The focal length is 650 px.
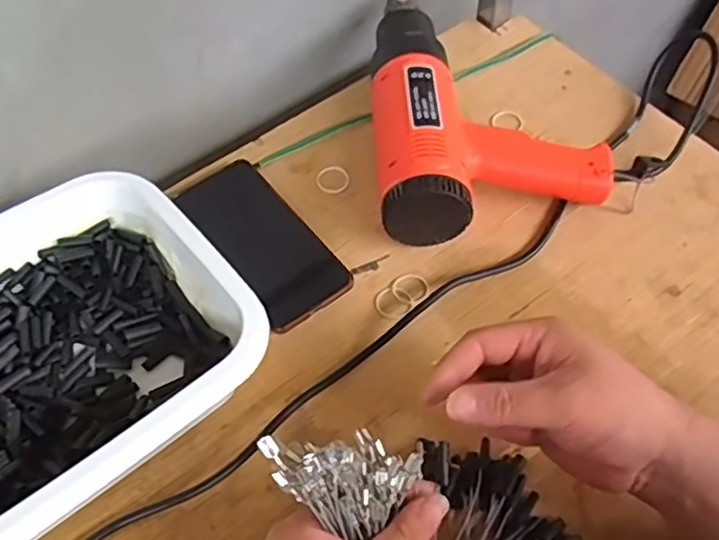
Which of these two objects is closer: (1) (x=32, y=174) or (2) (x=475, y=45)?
(1) (x=32, y=174)

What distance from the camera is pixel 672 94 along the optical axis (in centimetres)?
123.1

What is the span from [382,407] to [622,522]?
0.18 metres

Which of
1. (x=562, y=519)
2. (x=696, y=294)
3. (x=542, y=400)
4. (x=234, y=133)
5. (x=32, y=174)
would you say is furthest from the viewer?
(x=234, y=133)

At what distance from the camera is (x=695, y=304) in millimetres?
505

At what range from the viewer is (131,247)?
50.1cm

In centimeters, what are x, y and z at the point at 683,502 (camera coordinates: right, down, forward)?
(18.1, 13.0, 34.9)

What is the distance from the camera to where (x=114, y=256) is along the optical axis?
495 mm

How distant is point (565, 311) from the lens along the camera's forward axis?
1.659 feet

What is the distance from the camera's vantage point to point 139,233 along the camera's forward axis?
506 mm

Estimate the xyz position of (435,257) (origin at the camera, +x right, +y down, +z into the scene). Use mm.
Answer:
(63, -8, 540)

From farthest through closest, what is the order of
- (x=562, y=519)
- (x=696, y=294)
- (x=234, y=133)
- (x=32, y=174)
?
(x=234, y=133) → (x=32, y=174) → (x=696, y=294) → (x=562, y=519)

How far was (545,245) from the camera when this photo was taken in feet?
1.76

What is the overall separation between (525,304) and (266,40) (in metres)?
0.35

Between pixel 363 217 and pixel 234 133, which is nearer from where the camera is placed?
pixel 363 217

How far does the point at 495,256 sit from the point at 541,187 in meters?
0.07

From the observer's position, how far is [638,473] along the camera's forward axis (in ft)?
1.16

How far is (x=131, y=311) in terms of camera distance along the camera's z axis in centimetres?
48.5

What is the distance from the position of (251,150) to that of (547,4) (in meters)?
0.51

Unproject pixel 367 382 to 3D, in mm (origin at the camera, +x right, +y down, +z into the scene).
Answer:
(6, 85, 477)

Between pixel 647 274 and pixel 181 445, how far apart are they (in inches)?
15.03

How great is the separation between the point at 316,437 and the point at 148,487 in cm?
12.0

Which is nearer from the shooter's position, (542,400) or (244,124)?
(542,400)
